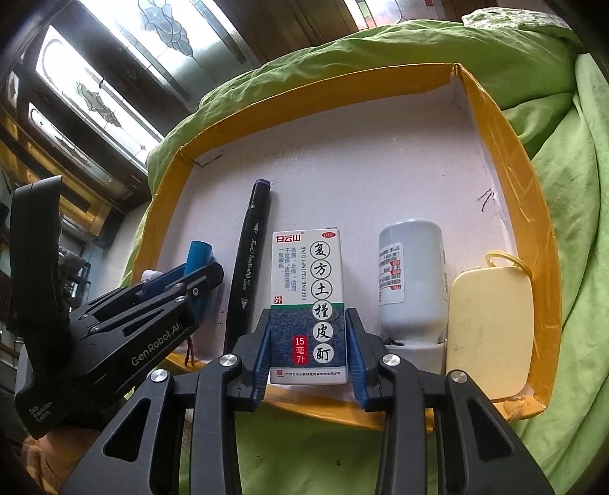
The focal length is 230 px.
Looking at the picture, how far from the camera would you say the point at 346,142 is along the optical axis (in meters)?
0.171

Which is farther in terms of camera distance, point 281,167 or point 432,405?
point 281,167

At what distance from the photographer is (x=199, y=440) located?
4.1cm

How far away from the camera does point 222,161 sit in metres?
0.245

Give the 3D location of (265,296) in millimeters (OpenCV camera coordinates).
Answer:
(-27, 26, 156)

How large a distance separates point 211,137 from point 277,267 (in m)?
0.204

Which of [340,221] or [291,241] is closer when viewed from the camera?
[291,241]

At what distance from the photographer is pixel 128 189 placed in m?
1.600

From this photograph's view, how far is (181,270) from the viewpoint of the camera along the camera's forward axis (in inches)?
6.61

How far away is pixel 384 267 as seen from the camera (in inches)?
4.03

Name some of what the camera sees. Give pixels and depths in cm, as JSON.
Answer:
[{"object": "white bottle", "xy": [413, 282], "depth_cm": 9.0}, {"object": "cream flat case", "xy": [489, 331], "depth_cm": 7.5}]

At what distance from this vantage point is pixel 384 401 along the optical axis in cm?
6.3

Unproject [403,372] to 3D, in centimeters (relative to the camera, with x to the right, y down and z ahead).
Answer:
(3.3, 3.9, 6.8)

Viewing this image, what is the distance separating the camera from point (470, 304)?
0.273 feet

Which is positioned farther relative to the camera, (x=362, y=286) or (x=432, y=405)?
(x=362, y=286)

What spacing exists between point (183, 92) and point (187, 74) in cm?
11.5

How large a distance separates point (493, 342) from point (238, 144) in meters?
0.287

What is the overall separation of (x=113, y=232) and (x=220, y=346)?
9.023 feet
